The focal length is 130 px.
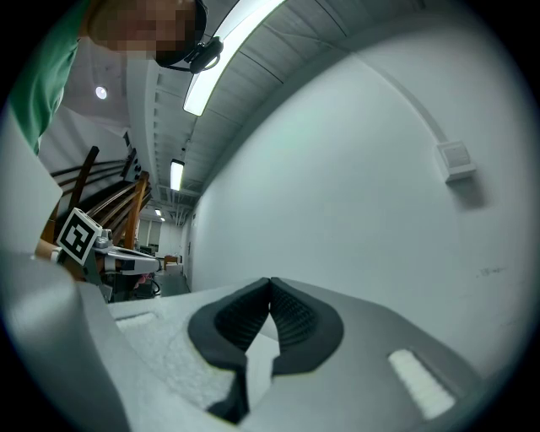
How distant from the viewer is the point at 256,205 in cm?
77.5

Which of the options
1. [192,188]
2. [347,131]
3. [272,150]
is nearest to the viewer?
[347,131]

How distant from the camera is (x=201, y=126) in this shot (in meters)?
1.36

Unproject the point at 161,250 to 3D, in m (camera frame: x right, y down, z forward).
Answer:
(-4.139, 1.317, 3.871)

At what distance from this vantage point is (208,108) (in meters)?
1.12

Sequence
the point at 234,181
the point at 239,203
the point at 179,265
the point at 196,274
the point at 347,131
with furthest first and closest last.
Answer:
the point at 179,265 → the point at 196,274 → the point at 234,181 → the point at 239,203 → the point at 347,131

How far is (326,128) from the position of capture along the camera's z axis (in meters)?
0.47

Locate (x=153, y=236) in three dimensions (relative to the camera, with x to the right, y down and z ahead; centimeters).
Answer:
(-462.8, 83.7, 392.6)

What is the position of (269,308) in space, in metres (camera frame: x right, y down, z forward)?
(-0.001, 0.083, 0.100)

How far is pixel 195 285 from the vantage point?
74.67 inches

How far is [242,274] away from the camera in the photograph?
762 mm

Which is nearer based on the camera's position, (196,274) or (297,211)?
(297,211)

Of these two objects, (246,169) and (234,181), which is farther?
(234,181)

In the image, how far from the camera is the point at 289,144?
637 millimetres

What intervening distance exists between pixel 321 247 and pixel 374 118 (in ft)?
1.61

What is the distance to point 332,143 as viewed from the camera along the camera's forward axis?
432mm

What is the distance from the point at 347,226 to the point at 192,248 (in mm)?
2908

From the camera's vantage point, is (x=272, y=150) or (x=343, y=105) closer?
(x=343, y=105)

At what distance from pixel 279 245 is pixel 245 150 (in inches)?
39.61

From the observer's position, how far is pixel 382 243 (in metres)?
0.26

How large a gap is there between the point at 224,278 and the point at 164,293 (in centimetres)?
256.7

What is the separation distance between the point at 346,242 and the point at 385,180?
0.21m

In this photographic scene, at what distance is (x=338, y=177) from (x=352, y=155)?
9.0 cm
